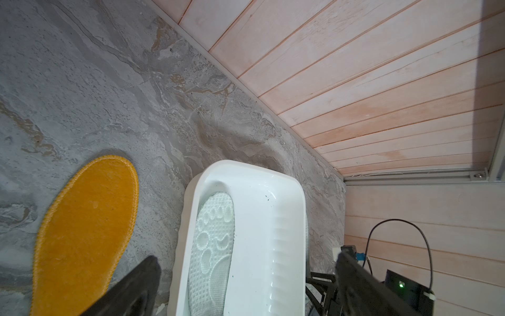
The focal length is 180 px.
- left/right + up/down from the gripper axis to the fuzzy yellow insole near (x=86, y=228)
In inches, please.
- left: 6.9 inches / down: 2.3 inches
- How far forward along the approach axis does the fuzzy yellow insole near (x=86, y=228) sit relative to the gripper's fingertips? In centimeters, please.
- 7.8 centimeters
